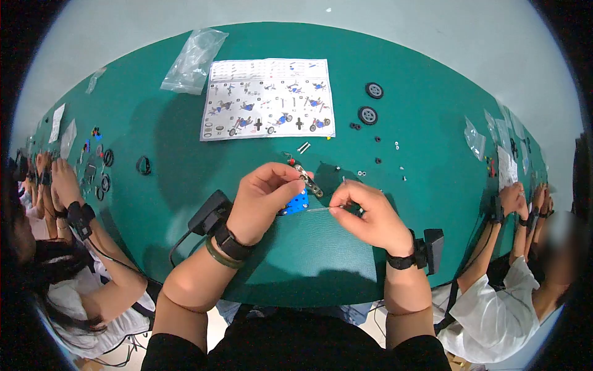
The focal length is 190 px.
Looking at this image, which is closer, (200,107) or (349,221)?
(349,221)

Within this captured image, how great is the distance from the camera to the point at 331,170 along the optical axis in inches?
12.17

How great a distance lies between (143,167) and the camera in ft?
0.91

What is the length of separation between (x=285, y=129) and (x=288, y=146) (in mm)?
29

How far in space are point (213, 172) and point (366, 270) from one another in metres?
0.31

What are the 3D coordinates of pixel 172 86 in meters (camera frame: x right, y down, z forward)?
(-0.257, -0.194, 0.290)

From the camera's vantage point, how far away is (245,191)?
228mm

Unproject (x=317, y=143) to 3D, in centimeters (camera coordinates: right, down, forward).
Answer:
(3.1, -6.3, 31.2)

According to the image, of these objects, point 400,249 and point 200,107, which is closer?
point 400,249

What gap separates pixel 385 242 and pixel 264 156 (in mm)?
220

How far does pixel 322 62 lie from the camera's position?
0.32m

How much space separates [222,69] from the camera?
299 millimetres

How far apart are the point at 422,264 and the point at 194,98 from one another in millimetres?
478

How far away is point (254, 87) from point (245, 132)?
0.09 m

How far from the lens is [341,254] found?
0.987ft

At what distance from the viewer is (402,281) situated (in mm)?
238

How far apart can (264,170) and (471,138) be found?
51.2 cm

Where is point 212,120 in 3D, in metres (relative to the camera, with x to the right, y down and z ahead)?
(-0.148, -0.105, 0.294)

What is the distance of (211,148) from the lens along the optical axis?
288 mm

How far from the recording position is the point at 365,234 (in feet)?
0.76
